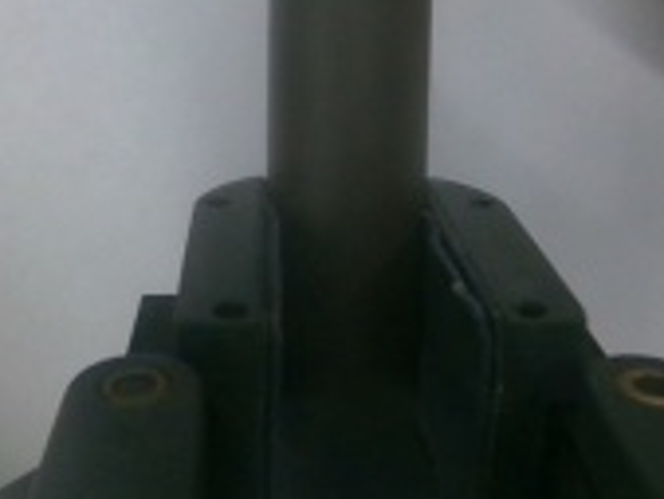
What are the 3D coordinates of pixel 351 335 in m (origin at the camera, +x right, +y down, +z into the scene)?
(0.002, 0.009, 0.088)

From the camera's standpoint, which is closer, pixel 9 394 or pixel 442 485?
pixel 442 485

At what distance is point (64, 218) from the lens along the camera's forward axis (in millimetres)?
178

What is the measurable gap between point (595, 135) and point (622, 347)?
1.65 inches

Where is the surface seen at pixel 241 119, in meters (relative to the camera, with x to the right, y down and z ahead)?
(-0.019, -0.028, 0.180)

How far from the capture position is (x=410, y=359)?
9.0 centimetres

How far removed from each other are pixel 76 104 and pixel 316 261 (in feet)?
0.379

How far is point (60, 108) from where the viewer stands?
0.599ft

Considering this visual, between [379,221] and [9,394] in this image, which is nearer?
[379,221]

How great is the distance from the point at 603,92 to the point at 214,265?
0.399ft

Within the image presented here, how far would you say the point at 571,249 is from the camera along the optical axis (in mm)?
170

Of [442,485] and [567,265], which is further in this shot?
[567,265]

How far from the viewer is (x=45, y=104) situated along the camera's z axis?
0.601ft

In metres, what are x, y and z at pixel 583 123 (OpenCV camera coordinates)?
(0.050, -0.026, 0.175)

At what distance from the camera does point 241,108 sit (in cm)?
18.0

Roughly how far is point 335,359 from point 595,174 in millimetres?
102

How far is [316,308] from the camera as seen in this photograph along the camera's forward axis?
0.088 meters

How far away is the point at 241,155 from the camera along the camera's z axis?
178 mm

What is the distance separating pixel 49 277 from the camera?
0.176 m

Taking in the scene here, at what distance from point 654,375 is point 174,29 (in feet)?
0.465
